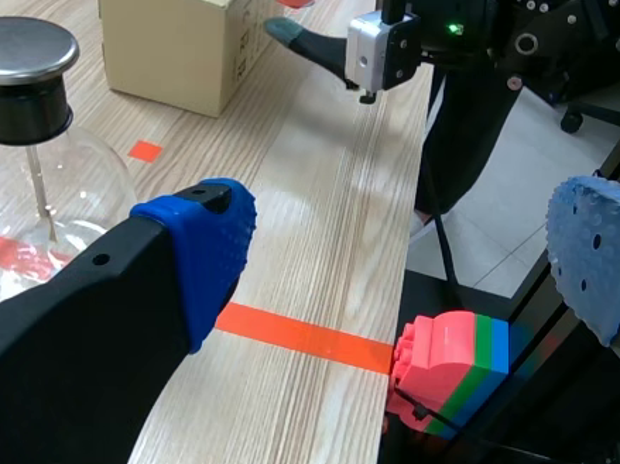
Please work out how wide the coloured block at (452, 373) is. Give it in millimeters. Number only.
61
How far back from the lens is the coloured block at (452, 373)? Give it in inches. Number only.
11.5
